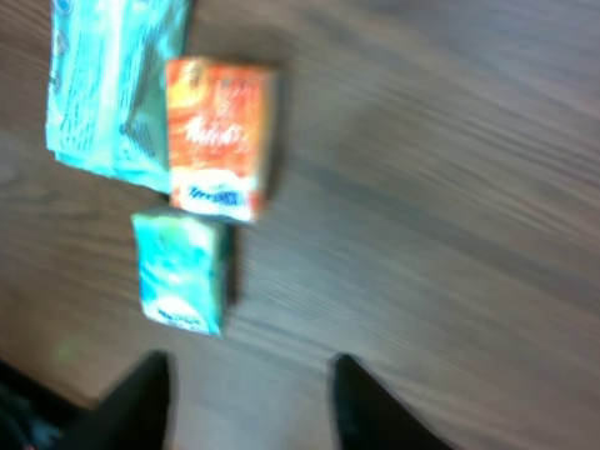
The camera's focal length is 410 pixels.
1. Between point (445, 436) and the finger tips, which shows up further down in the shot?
Point (445, 436)
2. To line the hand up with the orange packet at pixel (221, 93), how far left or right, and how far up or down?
Left by 16 millimetres, up by 48 millimetres
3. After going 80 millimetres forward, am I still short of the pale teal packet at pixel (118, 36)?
Yes
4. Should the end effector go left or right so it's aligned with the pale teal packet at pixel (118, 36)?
Left
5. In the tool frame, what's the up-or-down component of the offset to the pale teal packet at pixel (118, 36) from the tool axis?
Up by 72 millimetres
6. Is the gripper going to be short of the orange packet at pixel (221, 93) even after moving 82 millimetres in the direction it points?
Yes
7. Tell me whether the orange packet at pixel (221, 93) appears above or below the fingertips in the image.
Above
